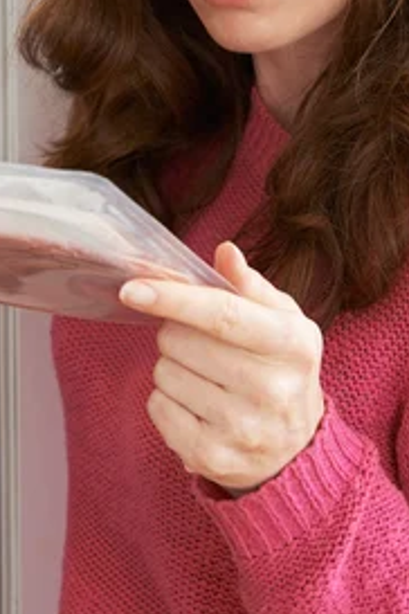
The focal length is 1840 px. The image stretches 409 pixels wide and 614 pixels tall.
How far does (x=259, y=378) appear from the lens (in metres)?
0.89

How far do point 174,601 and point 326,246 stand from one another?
246mm

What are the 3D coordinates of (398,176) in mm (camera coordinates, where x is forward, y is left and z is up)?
(1058, -111, 75)

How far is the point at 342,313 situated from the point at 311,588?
0.18 metres

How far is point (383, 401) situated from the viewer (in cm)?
105

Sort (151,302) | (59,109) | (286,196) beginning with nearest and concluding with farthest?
(151,302)
(286,196)
(59,109)

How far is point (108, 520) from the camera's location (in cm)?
124

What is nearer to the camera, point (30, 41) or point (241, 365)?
point (241, 365)

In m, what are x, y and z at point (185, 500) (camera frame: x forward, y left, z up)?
(1.14, 0.01, -0.12)

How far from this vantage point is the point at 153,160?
131 cm

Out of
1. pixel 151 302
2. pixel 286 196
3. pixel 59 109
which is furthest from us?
pixel 59 109

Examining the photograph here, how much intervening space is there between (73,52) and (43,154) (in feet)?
0.38

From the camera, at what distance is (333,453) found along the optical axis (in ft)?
3.12

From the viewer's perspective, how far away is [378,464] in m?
0.99

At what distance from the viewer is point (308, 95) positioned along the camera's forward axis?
1.15 metres

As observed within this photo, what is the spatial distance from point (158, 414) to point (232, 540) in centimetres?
8

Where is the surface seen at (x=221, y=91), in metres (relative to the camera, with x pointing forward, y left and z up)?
(1.31, -0.01, 0.15)

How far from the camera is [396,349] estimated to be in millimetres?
1050

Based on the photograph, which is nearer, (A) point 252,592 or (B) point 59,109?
(A) point 252,592

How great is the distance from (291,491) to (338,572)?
0.05 meters

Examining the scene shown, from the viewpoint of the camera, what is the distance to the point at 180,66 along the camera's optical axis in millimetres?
1296

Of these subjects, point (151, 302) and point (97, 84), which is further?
point (97, 84)

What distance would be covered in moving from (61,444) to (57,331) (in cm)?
16
